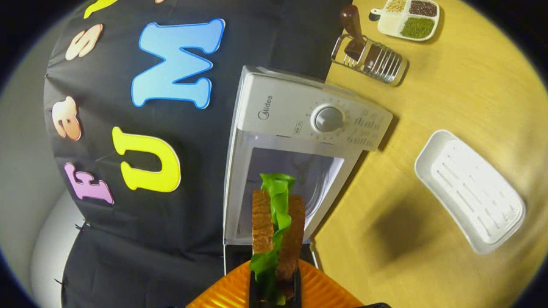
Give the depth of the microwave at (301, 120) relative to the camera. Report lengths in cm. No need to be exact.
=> Estimated at 25 centimeters.
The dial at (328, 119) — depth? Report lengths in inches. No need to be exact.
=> Approximately 10 inches.
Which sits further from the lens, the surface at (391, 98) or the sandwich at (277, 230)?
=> The more distant is the surface at (391, 98).
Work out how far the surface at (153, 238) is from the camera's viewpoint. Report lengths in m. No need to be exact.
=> 0.85 meters.
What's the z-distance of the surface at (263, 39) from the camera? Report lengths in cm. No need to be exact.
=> Roughly 46 centimeters from the viewpoint.
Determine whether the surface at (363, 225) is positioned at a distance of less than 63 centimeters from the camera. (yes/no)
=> yes
